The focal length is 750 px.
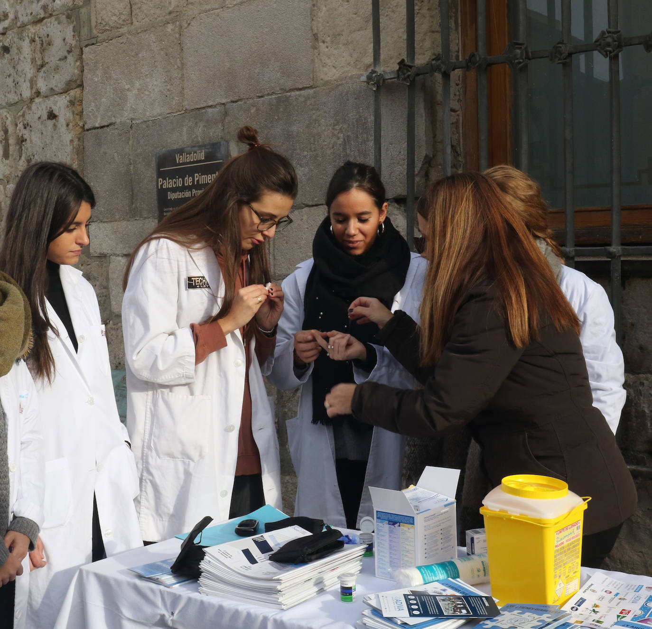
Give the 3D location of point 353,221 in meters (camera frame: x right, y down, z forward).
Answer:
(0.10, -0.35, 2.79)

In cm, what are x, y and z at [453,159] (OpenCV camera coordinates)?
(60, -73, 354)

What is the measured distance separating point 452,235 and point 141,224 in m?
2.89

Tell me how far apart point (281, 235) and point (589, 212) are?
155 cm

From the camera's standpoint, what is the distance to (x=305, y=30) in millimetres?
3770

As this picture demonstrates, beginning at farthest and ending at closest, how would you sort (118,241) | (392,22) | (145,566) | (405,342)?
1. (118,241)
2. (392,22)
3. (405,342)
4. (145,566)

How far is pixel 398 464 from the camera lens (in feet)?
8.92

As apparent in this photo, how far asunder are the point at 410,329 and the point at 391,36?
67.6 inches

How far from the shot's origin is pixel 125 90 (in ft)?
14.9

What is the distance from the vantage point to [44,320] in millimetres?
2215

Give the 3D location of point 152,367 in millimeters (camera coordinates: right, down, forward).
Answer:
(-576, 177, 2473)

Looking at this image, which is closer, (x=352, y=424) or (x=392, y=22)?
(x=352, y=424)

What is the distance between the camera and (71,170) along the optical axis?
7.86 feet

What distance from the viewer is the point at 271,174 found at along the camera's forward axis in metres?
2.63

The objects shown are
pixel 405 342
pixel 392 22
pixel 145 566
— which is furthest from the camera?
pixel 392 22

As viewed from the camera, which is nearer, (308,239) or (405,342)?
(405,342)

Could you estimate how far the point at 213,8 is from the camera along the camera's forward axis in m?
4.12

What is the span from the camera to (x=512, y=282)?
1898 mm

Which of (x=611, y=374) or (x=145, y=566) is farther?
(x=611, y=374)

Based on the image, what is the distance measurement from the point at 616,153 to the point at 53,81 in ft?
12.0

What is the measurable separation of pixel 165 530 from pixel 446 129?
2.05m

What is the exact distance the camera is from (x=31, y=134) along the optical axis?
5.03 metres

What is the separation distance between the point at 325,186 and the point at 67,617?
244 cm
